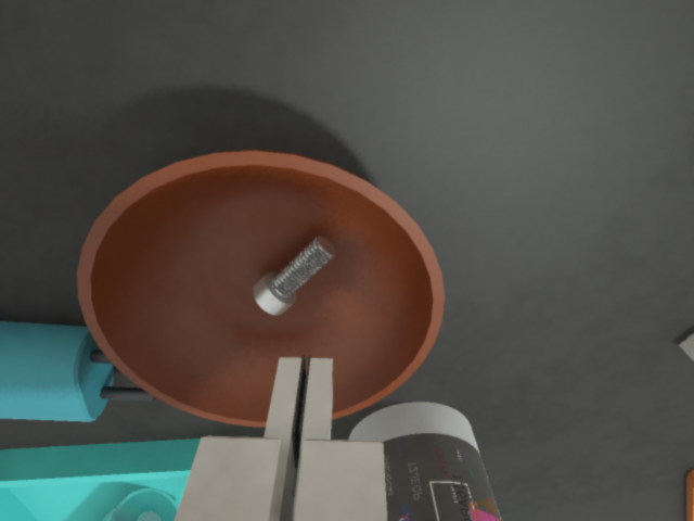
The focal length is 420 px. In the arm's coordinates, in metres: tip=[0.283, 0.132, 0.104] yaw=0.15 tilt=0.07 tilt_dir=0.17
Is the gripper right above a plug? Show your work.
Plug: at (55, 373)
Spot straight below the gripper: (310, 293)
Error right in the picture ≈ -0.078 m
Error up in the picture ≈ -0.016 m
Picture right, in the arm's axes = (cos(yaw), sin(yaw)) = (cos(0.15), sin(0.15)) = (0.989, 0.149)
Picture up, in the arm's axes = (-sin(yaw), cos(yaw)) = (-0.149, 0.989)
Move = error right × picture right + error up × picture up = -0.078 × (0.989, 0.149) + (-0.016) × (-0.149, 0.989) = (-0.075, -0.027) m
Goal = tip + move = (0.283, 0.132) + (-0.075, -0.027) = (0.208, 0.105) m
Length of the move = √((-0.075)² + (-0.027)²) = 0.080 m
Lined up (within 0.02 m)? 0.080 ≥ 0.02, so no
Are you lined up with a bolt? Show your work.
Bolt: at (292, 277)
Spot straight below the gripper: (310, 293)
Error right in the picture ≈ -0.005 m
Error up in the picture ≈ 0.014 m
Picture right, in the arm's axes = (cos(yaw), sin(yaw)) = (cos(0.15), sin(0.15)) = (0.989, 0.149)
Picture up, in the arm's axes = (-sin(yaw), cos(yaw)) = (-0.149, 0.989)
Move = error right × picture right + error up × picture up = -0.005 × (0.989, 0.149) + 0.014 × (-0.149, 0.989) = (-0.007, 0.013) m
Goal = tip + move = (0.283, 0.132) + (-0.007, 0.013) = (0.276, 0.145) m
Length of the move = √((-0.007)² + 0.013²) = 0.015 m
Lined up (within 0.02 m)? 0.015 < 0.02, so yes
